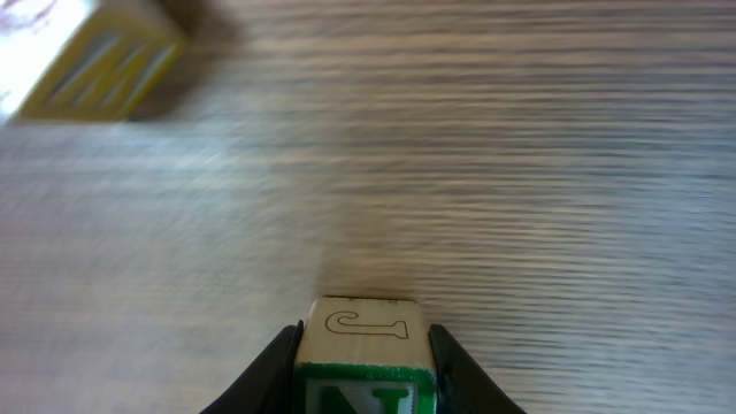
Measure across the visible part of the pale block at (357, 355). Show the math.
True size ≈ 2.8 cm
Opposite edges: (297, 355), (431, 355)
Size in the image = 431 - 297 = 134 px
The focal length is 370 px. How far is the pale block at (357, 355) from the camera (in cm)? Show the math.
Distance = focal length × true size / size in the image = 370 × 2.8 / 134 = 7.7 cm
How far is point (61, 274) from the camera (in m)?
0.11
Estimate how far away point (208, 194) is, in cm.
10.3
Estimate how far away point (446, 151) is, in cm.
9.6
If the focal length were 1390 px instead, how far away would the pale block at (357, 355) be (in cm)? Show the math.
Distance = focal length × true size / size in the image = 1390 × 2.8 / 134 = 29.0 cm
